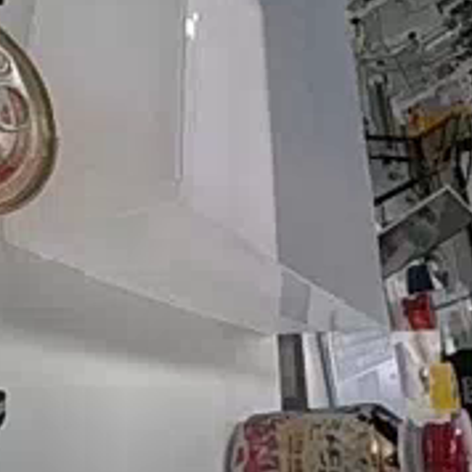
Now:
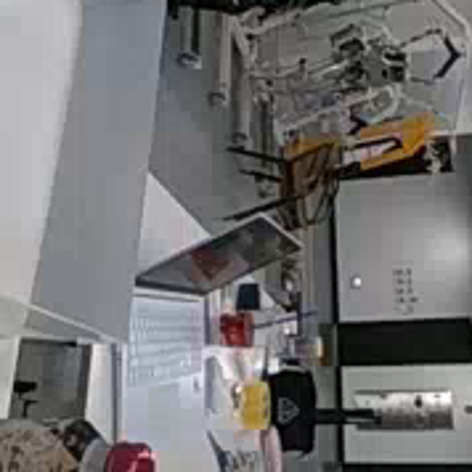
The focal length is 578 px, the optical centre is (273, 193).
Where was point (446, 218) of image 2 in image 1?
out of view
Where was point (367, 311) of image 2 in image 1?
out of view
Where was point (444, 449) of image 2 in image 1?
out of view
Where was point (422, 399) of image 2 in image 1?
out of view
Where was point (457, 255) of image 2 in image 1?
out of view
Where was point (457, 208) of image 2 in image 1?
out of view
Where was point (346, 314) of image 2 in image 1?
out of view
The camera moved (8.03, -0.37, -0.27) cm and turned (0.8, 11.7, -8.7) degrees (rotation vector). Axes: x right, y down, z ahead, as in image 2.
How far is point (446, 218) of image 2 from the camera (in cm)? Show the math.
Same point in image 1: out of view, so can't triangulate
Depth ≈ 708.8 cm
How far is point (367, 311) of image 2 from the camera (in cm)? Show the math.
Same point in image 1: out of view, so can't triangulate
Depth ≈ 684.6 cm
